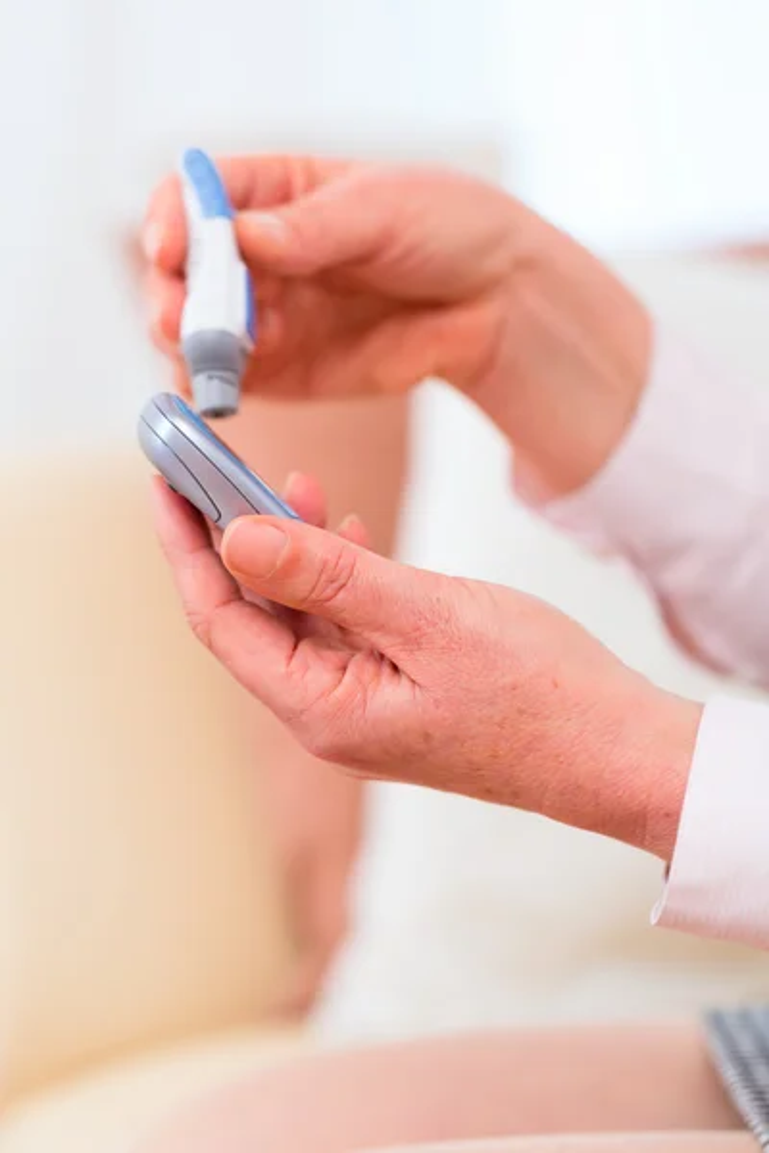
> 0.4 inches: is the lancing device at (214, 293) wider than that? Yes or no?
Yes.
